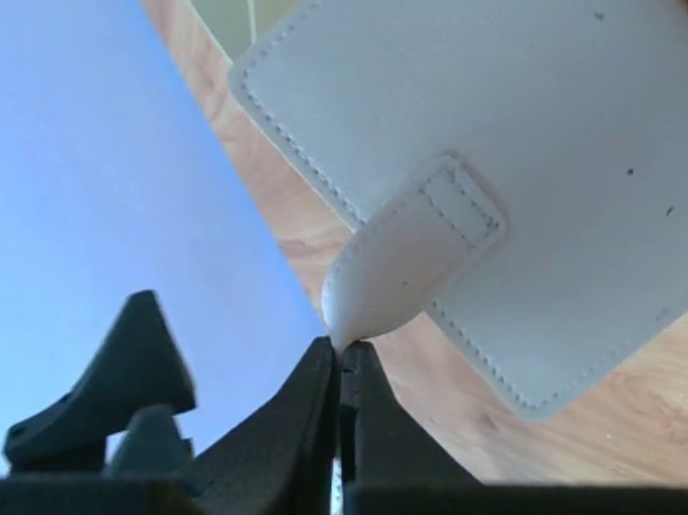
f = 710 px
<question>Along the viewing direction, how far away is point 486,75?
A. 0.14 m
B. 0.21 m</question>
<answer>A. 0.14 m</answer>
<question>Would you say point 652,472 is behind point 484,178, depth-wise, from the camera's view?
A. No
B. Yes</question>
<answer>B. Yes</answer>
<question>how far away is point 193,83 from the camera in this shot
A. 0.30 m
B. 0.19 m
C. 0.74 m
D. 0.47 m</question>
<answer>C. 0.74 m</answer>
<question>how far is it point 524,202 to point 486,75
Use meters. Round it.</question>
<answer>0.03 m</answer>
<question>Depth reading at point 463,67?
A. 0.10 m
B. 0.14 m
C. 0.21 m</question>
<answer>B. 0.14 m</answer>
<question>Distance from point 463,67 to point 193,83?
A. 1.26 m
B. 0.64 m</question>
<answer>B. 0.64 m</answer>
